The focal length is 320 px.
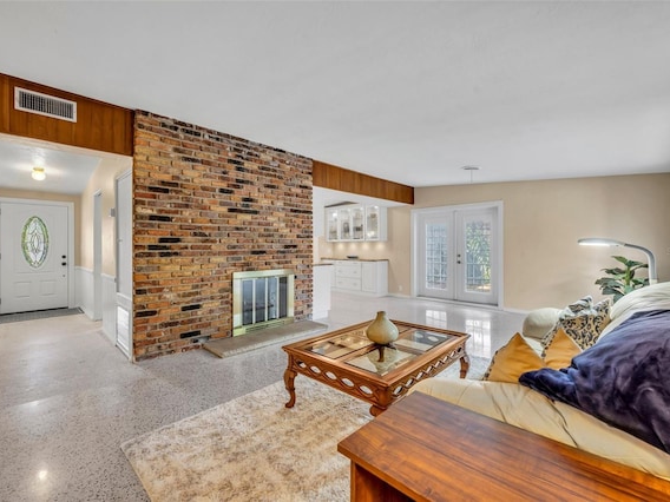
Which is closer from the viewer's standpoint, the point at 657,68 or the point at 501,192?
the point at 657,68

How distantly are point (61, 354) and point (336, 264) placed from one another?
5.47 m

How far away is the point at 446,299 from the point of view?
6511 millimetres

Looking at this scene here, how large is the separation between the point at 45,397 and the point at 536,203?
653 centimetres

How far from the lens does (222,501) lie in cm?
143

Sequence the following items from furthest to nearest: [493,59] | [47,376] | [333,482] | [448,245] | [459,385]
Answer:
[448,245], [47,376], [493,59], [333,482], [459,385]

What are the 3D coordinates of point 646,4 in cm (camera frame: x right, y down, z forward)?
(146, -116, 153)

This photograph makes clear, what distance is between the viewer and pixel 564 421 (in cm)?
95

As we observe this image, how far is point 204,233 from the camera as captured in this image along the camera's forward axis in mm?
3468

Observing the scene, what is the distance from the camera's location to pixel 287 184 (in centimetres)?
431

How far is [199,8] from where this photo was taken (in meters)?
1.62

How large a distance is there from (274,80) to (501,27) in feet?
4.79

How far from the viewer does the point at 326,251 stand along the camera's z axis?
8545 mm

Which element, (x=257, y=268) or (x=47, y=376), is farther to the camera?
(x=257, y=268)

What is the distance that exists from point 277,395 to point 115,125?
9.02 feet

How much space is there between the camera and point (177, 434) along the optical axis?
193cm

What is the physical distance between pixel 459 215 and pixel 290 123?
430 cm

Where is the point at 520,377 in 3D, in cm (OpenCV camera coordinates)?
(66, 45, 115)

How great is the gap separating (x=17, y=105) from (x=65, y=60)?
67cm

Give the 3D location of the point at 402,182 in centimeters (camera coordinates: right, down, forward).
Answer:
(128, -130, 610)

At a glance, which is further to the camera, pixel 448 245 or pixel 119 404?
pixel 448 245

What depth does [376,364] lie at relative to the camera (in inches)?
81.6

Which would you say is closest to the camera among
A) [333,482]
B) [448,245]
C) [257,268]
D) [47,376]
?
[333,482]
